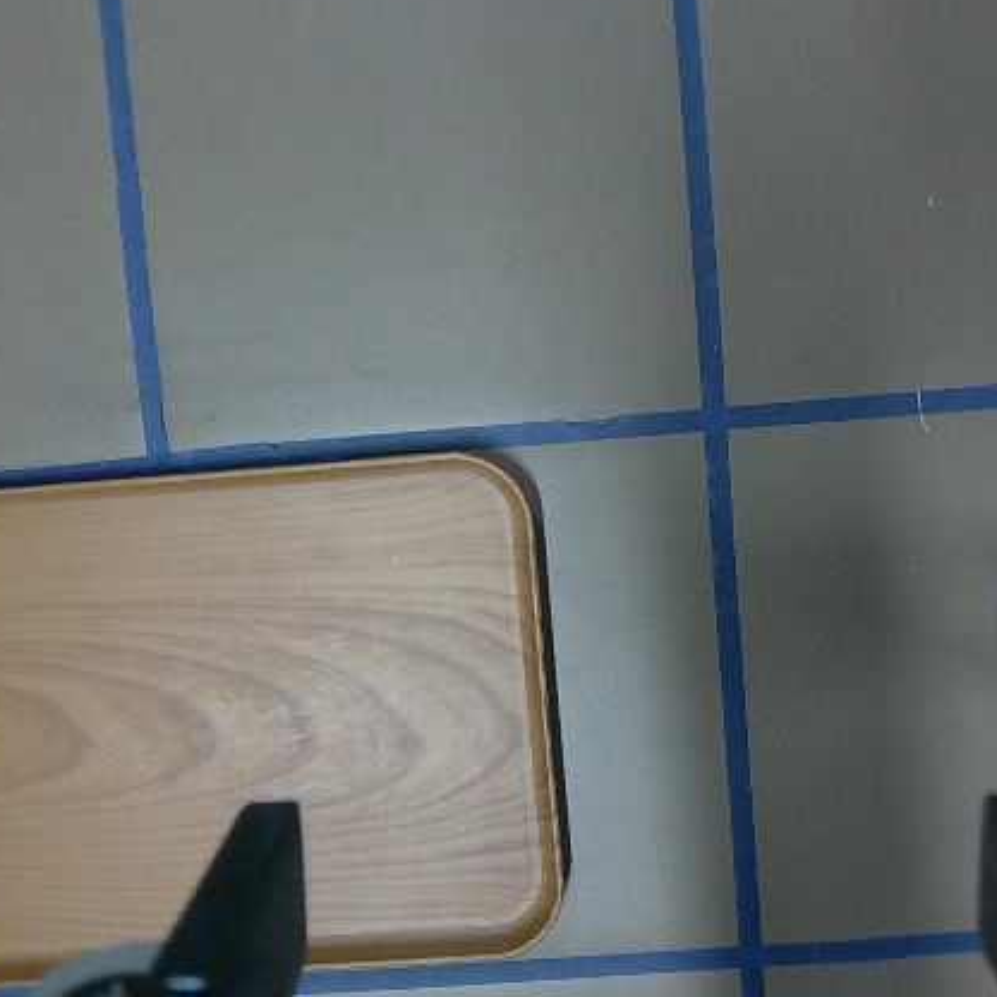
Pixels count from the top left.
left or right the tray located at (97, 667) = left
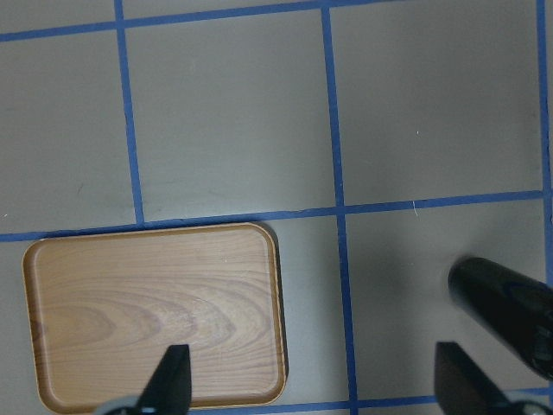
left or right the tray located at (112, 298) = left
